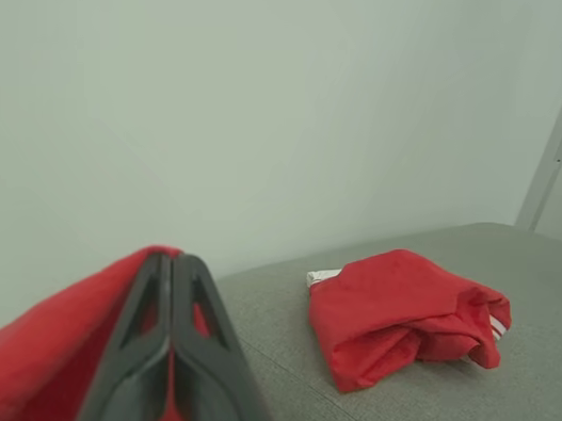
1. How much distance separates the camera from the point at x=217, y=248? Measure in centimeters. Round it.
Roughly 78 cm
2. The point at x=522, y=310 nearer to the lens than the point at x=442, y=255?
Yes
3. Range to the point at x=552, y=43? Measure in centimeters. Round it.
Roughly 143 cm
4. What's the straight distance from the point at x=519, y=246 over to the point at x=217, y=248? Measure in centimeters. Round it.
Roughly 67 cm
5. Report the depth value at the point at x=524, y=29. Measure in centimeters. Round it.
Roughly 129 cm
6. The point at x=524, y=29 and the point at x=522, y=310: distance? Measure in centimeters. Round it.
Roughly 76 cm
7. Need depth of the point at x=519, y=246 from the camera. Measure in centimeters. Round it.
Roughly 115 cm
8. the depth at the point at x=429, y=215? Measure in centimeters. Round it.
Roughly 131 cm
